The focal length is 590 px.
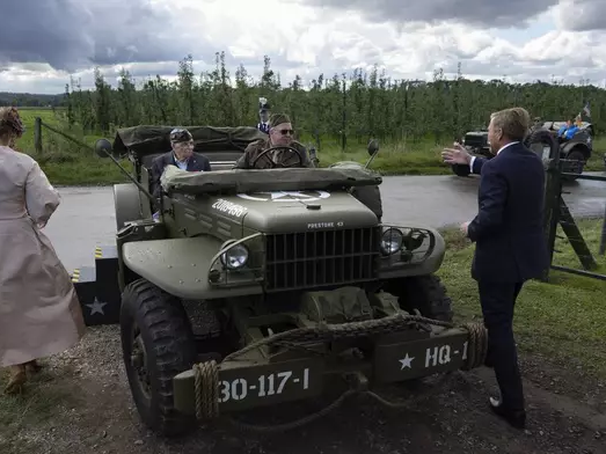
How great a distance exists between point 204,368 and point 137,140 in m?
4.68

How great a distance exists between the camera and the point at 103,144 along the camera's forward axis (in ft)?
15.1

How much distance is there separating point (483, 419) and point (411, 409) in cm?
48

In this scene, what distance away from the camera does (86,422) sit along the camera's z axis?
3.92m

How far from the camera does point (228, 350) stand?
4.14 metres

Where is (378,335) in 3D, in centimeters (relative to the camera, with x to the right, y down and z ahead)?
(43, 63, 343)

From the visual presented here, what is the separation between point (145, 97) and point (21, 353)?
19.0m

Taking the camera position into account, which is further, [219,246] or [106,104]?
[106,104]

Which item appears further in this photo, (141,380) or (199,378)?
(141,380)

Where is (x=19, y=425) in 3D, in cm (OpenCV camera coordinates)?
(-186, 130, 385)

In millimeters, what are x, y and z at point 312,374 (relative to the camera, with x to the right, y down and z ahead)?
(50, 810, 3245)

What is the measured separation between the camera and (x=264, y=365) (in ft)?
10.3

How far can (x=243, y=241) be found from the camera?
11.2ft

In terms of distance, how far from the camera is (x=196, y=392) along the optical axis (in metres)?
3.02

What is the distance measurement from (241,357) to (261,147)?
8.71ft

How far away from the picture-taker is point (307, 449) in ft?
11.9

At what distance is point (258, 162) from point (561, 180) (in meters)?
3.74

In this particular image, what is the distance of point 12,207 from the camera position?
4.13 m

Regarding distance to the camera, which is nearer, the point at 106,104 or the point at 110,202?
the point at 110,202

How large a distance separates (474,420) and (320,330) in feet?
5.14

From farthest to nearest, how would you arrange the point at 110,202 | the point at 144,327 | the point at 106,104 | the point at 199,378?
the point at 106,104
the point at 110,202
the point at 144,327
the point at 199,378

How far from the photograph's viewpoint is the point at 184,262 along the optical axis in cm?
374

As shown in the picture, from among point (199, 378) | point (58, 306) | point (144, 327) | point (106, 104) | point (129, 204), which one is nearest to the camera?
point (199, 378)
